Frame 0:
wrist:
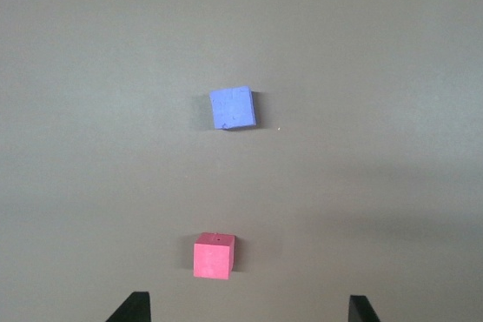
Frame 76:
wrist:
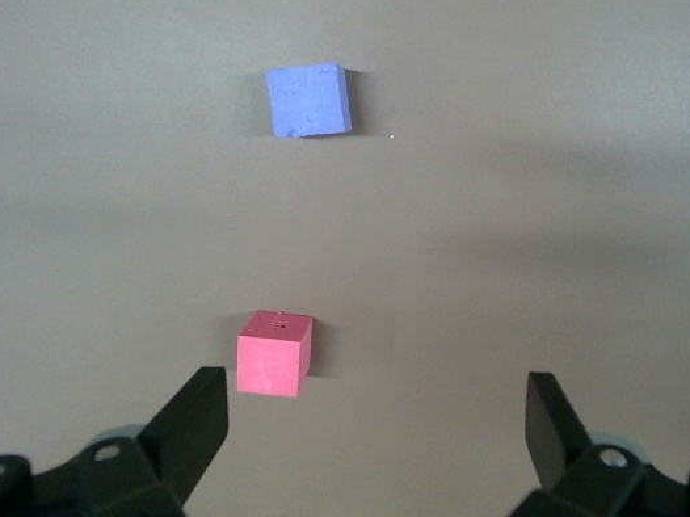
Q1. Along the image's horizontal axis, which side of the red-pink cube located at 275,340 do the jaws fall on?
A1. Right

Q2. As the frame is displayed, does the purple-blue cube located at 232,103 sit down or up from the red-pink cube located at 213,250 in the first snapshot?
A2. Up

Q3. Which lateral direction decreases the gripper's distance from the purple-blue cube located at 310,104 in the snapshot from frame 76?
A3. Left

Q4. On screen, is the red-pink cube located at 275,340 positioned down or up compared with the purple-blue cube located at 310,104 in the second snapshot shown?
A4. Down

